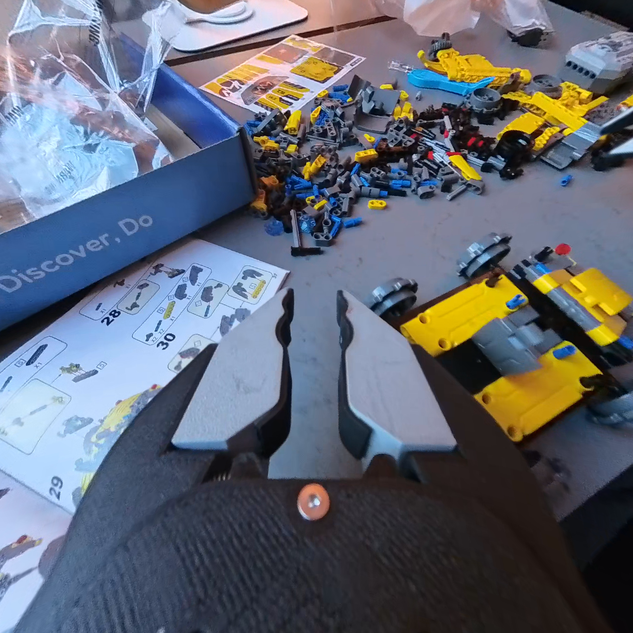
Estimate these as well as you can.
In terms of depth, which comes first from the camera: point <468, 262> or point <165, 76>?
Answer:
point <468, 262>
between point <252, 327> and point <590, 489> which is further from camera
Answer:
point <590, 489>
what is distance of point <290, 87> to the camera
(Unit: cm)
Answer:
32.9 cm
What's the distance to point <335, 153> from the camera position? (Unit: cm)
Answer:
25.9 cm
